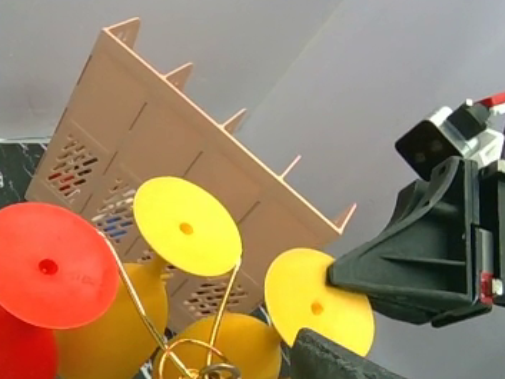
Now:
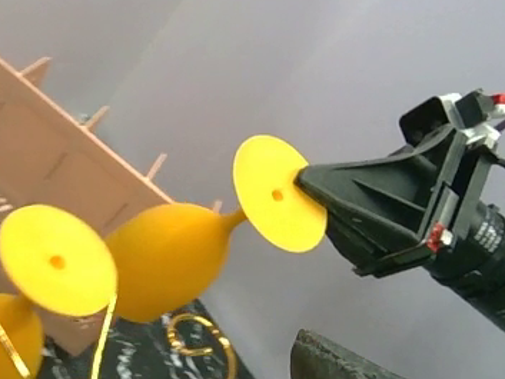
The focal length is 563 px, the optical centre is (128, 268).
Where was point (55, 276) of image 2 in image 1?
[183, 240]
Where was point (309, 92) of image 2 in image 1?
[465, 100]
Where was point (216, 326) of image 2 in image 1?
hidden
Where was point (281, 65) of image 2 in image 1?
[433, 73]
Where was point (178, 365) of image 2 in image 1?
hidden
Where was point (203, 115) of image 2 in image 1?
[346, 127]
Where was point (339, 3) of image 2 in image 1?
out of view
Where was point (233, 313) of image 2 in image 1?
hidden
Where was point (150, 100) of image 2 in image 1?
[292, 114]
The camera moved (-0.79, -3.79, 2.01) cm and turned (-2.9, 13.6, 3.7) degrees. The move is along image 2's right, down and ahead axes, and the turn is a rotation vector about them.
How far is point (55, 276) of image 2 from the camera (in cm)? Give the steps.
Same point in image 1: (183, 240)
Lens distortion: small
With the camera's turn undone = (183, 240) rotated by (2.9, -13.6, -3.7) degrees = (46, 212)
Shift in y = 212 - 276 = -64 px
Pixels from centre = 212 - 268 = -56 px
Depth = (focal length × move down - pixels from centre × move ahead) / shift = (563 × (-3.79) - (-56) × 2.01) / (-64) = (-2133.77 - (-112.56)) / (-64) = -2021.21 / (-64) = 31.6 cm
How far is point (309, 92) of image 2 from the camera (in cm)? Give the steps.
Same point in image 1: (465, 100)
Lens distortion: too large to triangulate
Estimated depth ≈ 81.8 cm
